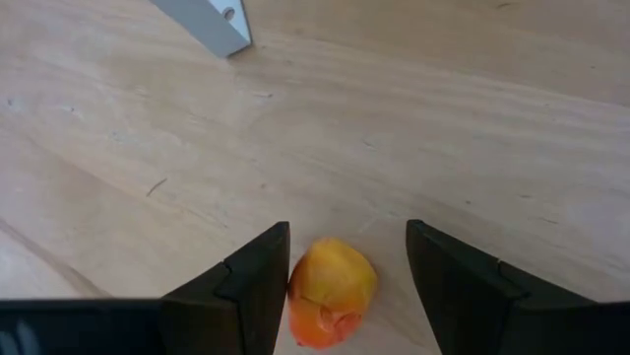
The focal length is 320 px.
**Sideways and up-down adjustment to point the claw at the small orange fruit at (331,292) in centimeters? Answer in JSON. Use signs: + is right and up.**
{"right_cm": -0.6, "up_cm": -1.1}

